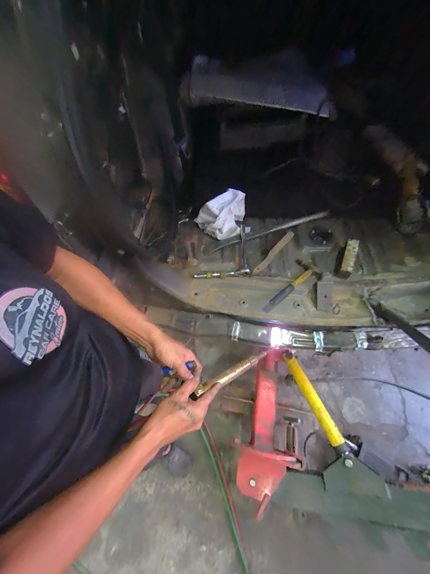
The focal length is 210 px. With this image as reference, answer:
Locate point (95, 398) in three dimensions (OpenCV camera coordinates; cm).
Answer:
(-17.0, 15.9, 30.1)

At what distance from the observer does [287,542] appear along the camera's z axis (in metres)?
0.910

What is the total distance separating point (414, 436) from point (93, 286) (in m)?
1.666

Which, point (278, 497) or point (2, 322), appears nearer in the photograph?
point (2, 322)

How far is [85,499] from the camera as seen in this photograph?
0.273m

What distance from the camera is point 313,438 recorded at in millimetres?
1177

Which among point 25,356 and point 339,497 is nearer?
point 25,356

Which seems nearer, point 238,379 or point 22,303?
point 22,303

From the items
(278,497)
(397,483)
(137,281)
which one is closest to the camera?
(137,281)

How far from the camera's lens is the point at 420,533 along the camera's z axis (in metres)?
0.668

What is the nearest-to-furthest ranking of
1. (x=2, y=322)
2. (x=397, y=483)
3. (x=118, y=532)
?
(x=2, y=322)
(x=397, y=483)
(x=118, y=532)

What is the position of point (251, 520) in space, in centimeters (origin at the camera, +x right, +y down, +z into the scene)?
(17.1, 108.3, 96.8)

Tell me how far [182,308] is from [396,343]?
2.259 ft

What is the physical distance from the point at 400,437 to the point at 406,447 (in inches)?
1.79

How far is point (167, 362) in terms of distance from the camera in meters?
0.445

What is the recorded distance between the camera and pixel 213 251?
32.21 inches

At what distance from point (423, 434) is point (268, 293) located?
127.2 centimetres

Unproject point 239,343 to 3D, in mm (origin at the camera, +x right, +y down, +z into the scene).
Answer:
(148, 342, 1282)

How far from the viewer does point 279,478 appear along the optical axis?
0.874 meters

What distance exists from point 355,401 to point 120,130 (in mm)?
1782

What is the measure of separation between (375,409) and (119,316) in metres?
1.456

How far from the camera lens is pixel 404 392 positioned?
1.201m

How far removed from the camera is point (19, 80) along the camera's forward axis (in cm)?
31.3
